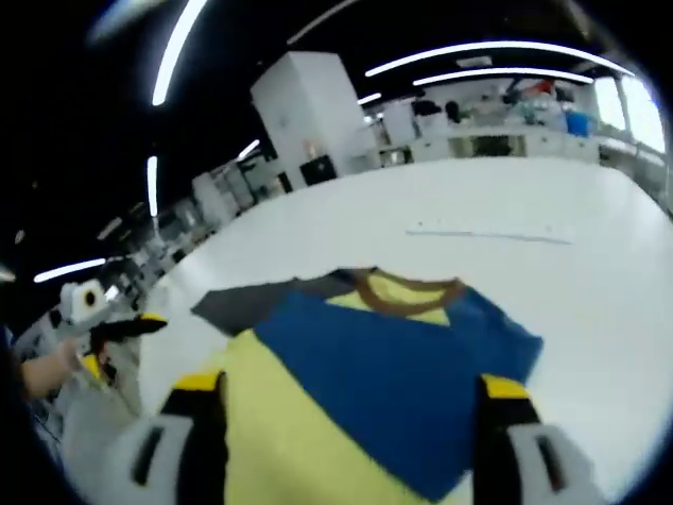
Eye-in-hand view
* **the surface at column 288, row 402 distance from viewpoint:** 6.9in
* **the surface at column 299, row 142 depth value:** 107.6in
* **viewer distance to the surface at column 268, row 442:** 5.5in
* **the surface at column 362, row 309 depth value:** 9.8in
* **the surface at column 396, row 98 z-depth:** 179.6in
